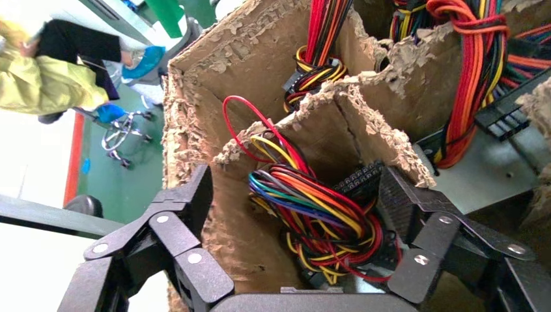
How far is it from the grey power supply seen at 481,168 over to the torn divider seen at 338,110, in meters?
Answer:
0.116 m
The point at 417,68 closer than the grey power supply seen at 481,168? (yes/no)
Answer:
yes
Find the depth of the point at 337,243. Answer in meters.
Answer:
0.181 m
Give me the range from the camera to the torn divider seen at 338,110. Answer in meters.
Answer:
0.170 m
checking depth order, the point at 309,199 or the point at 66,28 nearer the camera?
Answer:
the point at 309,199
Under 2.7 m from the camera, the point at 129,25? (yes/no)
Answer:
yes
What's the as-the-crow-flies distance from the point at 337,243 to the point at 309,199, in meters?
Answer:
0.041 m
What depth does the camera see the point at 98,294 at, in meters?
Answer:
0.073 m
